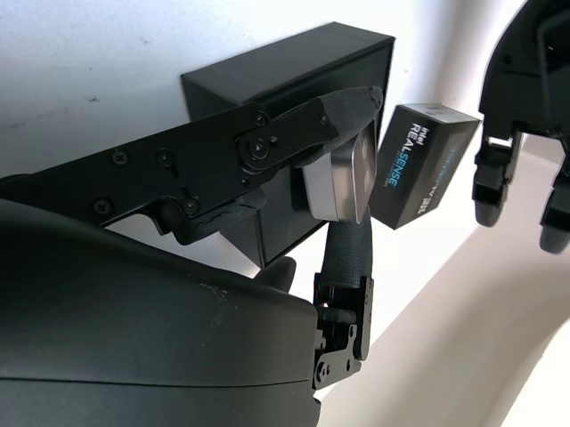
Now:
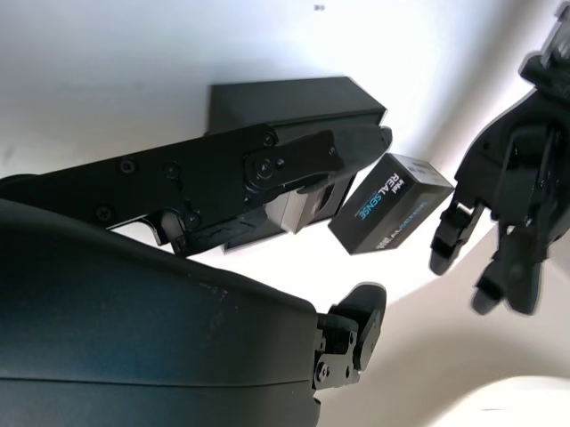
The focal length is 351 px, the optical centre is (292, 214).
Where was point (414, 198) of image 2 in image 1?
[443, 144]
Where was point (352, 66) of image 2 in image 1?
[332, 9]
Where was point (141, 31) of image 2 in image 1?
[68, 29]
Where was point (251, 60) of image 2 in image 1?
[217, 34]
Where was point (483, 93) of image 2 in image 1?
[478, 5]
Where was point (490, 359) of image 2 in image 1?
[563, 292]
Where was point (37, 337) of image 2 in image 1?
on the gripper
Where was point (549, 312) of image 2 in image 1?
out of view
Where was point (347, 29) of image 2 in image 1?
out of view
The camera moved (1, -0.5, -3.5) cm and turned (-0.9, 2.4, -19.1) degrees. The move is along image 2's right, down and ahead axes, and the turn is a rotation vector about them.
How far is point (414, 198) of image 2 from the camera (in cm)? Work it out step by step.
Same point in image 1: (443, 144)
Lens distortion: small
Without the rotation = (443, 144) rotated by (0.9, -2.4, 19.1) degrees = (442, 190)
Parallax in x = 442 - 414 = 28 px
Pixels from centre = 442 - 292 = 150 px
Depth = (focal length · move right - pixels from centre · move ahead) / parallax = (351 · 1 - 150 · (-3.5)) / 28 = (351 - (-525)) / 28 = 876 / 28 = 31.3 cm
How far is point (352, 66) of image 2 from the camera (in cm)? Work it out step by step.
Same point in image 1: (332, 9)
Lens distortion: small
Without the rotation = (332, 9) rotated by (0.9, -2.4, 19.1) degrees = (383, 25)
Parallax in y = 25 - 66 = -41 px
Pixels from centre = 25 - 214 = -189 px
Depth = (focal length · move down - pixels from centre · move ahead) / parallax = (351 · (-0.5) - (-189) · (-3.5)) / (-41) = (-175.5 - 661.5) / (-41) = -837 / (-41) = 20.4 cm
